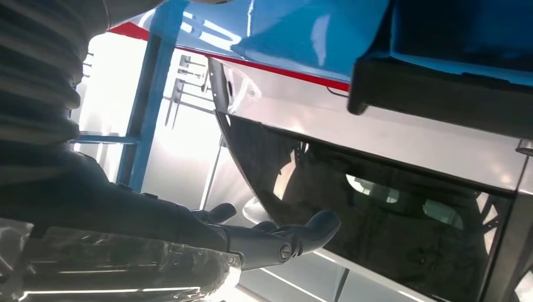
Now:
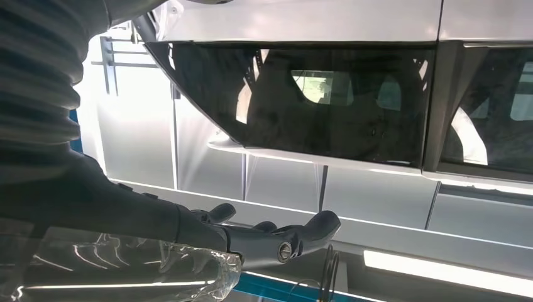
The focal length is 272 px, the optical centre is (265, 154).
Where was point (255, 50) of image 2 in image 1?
[318, 146]
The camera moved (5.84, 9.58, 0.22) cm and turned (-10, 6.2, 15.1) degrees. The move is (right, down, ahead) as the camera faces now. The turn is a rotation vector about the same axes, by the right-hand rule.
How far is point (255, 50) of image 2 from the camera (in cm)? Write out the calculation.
Match in image 1: (318, 146)
Lens distortion: small
Without the rotation = (318, 146) rotated by (10, -6.2, -15.1) degrees = (279, 89)
Parallax in y = 89 - 50 = 39 px
Pixels from centre = 89 - 154 = -65 px
Depth = (focal length × move down - pixels from centre × move ahead) / parallax = (272 × 9.58 - (-65) × 0.22) / 39 = (2605.76 - (-14.3)) / 39 = 2620.06 / 39 = 67.2 cm
